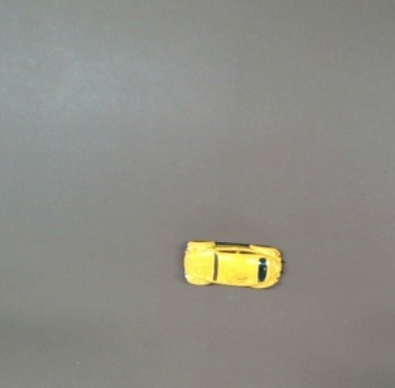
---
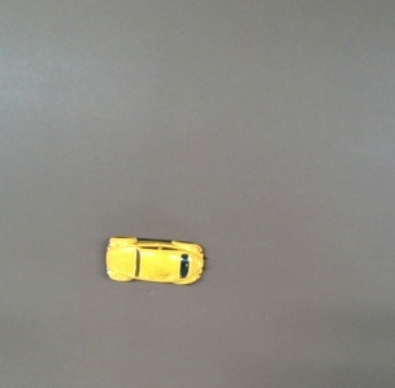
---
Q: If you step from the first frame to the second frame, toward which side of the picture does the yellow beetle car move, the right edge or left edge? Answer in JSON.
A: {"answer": "left edge"}
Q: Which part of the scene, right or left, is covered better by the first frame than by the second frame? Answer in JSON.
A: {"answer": "left"}
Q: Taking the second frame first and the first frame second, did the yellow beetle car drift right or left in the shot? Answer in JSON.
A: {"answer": "right"}
